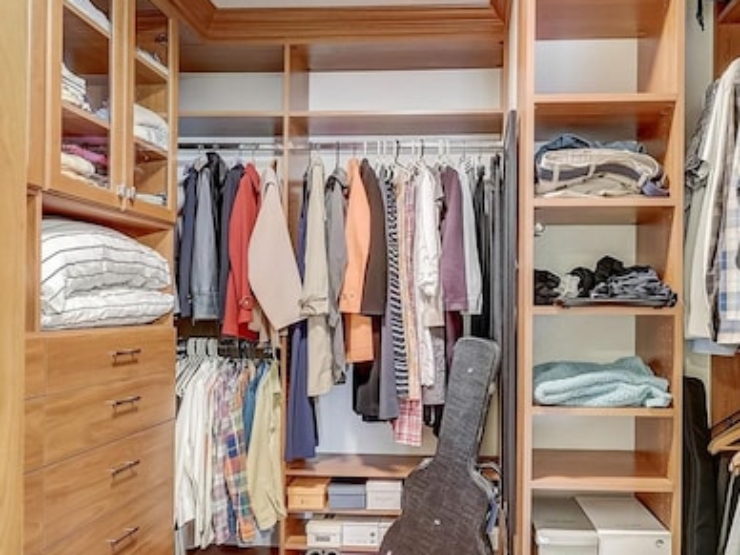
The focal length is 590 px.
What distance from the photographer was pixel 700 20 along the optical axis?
1614 mm

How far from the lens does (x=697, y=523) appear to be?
1.35 metres

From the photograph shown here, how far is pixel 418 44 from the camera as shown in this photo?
2.52m

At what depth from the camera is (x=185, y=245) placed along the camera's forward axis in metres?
2.53

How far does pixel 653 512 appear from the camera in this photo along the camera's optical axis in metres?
1.51

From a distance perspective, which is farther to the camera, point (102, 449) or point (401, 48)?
point (401, 48)

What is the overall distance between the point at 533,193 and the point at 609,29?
63cm

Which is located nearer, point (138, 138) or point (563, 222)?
point (563, 222)

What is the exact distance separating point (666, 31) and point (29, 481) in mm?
2002

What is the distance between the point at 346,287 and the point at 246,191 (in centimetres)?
58

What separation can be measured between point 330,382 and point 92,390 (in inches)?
34.3

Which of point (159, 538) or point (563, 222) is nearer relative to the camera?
point (563, 222)

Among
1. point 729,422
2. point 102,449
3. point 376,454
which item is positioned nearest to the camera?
point 729,422

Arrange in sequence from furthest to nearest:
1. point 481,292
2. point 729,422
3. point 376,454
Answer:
point 376,454
point 481,292
point 729,422

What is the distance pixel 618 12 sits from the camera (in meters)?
1.56

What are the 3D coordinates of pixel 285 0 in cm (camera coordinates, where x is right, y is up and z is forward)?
(-32, 110, 249)

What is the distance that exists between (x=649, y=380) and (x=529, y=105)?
2.45ft

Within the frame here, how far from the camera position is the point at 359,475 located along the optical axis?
8.08 ft

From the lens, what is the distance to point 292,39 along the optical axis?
8.39 feet

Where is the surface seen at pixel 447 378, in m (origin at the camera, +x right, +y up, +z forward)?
(0.31, -0.40, 2.30)

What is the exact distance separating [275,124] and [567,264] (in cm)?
155

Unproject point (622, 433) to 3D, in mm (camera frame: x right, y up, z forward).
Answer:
(773, -478, 1708)

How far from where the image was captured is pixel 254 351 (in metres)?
2.73
